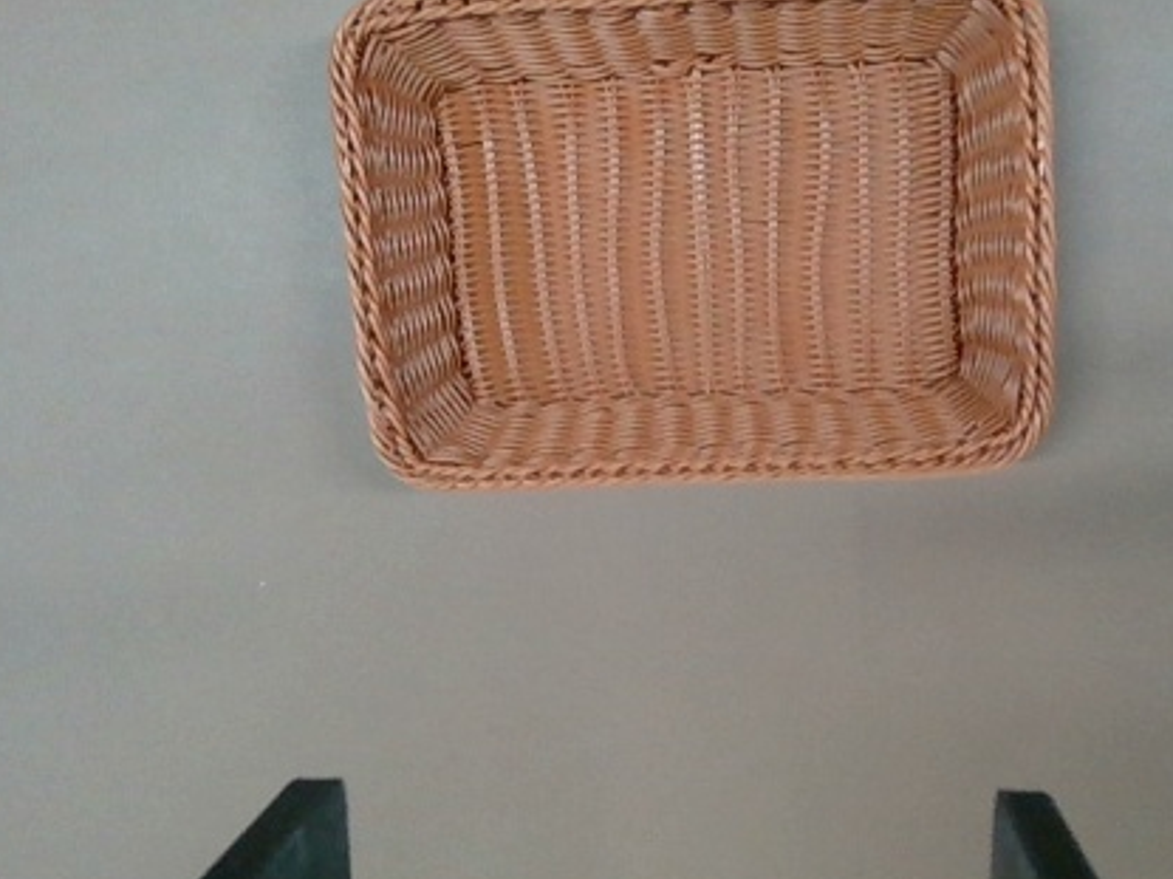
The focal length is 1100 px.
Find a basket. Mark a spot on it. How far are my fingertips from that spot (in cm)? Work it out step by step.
Where the fingertips would meet: pixel (672, 850), depth ≈ 16.4 cm
Basket: pixel (691, 224), depth ≈ 58.7 cm
Ahead = object depth − fingertip depth = 58.7 − 16.4 = 42.3 cm
Right of the fingertips ≈ -1.6 cm
Down from the fingertips ≈ -17.5 cm
Total distance = √(ahead² + right² + down²) = √(42.3² + (-1.6)² + (-17.5)²) = 45.8 cm
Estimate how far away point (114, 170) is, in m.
0.59
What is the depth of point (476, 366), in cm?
60.3
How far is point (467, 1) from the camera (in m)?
0.52
